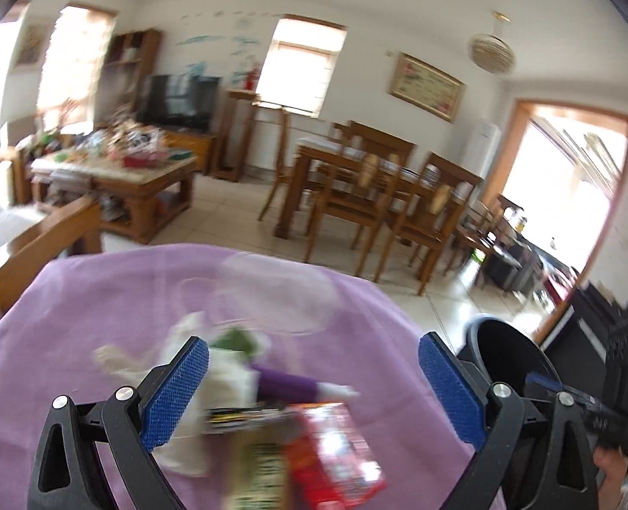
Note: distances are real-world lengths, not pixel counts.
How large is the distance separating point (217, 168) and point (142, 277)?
10.024 ft

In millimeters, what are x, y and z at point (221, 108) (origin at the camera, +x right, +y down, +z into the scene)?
(-1168, -1886, 2883)

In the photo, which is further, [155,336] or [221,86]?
[221,86]

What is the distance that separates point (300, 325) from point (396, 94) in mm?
3649

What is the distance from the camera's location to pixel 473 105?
2.911 metres

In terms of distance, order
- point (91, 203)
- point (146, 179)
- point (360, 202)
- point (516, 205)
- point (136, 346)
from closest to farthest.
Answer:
1. point (136, 346)
2. point (91, 203)
3. point (146, 179)
4. point (360, 202)
5. point (516, 205)

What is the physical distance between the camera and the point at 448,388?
76mm

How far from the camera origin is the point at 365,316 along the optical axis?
0.340 m

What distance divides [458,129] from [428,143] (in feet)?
1.807

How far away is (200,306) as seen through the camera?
0.278 metres

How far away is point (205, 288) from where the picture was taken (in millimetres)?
305

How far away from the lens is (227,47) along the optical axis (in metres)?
2.620

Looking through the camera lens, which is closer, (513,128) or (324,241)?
(324,241)

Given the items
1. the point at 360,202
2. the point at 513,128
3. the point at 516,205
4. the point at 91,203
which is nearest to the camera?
the point at 91,203

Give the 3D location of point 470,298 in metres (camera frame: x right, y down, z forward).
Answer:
(1.559, 0.421, 2.288)

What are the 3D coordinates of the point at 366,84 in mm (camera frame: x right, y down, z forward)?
(694, -2250, 2935)

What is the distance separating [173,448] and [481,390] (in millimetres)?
190

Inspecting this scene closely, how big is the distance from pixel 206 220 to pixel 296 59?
8.282 feet

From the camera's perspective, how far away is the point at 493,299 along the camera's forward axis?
8.110ft

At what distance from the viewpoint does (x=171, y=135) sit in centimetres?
269.3

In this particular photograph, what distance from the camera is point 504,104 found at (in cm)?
280.0

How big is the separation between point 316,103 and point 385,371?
11.694 feet

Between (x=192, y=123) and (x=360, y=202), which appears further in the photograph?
(x=192, y=123)
